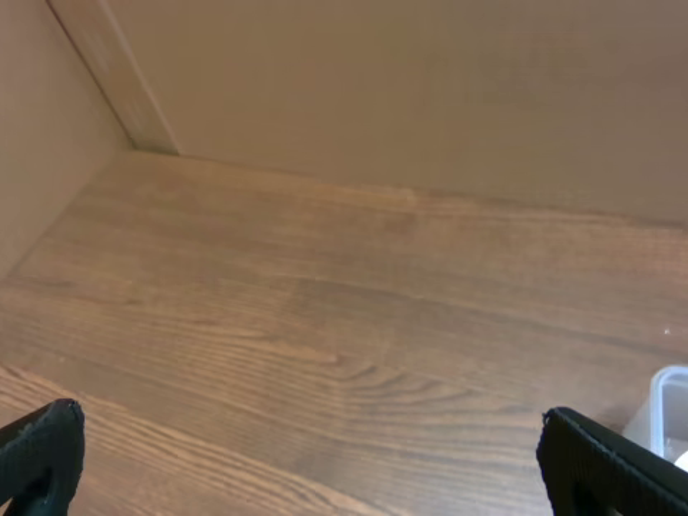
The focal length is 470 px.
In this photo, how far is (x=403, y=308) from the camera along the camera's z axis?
50.7 centimetres

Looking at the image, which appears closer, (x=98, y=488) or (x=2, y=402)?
(x=98, y=488)

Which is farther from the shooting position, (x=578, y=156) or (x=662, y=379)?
(x=578, y=156)

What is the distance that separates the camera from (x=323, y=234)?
1.921ft

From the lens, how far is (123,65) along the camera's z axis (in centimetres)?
59.8

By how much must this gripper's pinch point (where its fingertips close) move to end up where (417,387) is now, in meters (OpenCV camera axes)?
(0.077, 0.091, 0.356)

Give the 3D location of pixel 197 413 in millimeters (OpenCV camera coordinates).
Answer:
(-147, 156, 456)

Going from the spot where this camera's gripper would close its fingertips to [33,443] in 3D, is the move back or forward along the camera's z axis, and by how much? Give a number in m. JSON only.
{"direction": "back", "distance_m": 0.020}

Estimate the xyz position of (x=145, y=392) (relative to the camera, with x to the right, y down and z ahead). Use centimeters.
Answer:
(-20.8, 14.1, 47.5)

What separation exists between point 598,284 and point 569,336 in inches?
2.88

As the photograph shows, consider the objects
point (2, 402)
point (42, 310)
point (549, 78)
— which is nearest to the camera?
point (549, 78)

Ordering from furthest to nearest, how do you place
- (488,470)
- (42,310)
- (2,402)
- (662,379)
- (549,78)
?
1. (42,310)
2. (2,402)
3. (549,78)
4. (488,470)
5. (662,379)

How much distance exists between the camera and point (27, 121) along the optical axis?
1.905 ft

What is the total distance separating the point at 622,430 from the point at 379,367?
0.216 metres

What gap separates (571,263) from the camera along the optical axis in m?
0.520

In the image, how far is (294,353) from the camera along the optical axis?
0.486 meters

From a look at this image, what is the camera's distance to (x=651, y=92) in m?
0.428

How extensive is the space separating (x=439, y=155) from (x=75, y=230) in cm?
50.8

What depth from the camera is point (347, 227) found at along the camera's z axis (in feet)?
1.928

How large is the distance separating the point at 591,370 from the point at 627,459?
1.385 ft

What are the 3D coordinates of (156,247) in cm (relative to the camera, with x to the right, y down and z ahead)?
(-24.8, -1.4, 60.2)

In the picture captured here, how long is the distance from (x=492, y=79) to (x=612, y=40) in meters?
0.102

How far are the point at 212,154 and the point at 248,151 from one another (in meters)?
0.068

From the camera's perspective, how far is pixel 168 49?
552 mm

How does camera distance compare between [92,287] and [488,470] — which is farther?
[92,287]

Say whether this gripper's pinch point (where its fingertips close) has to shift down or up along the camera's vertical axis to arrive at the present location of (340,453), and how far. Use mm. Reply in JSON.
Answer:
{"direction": "down", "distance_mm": 143}

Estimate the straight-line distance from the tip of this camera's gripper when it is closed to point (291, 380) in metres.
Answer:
0.387
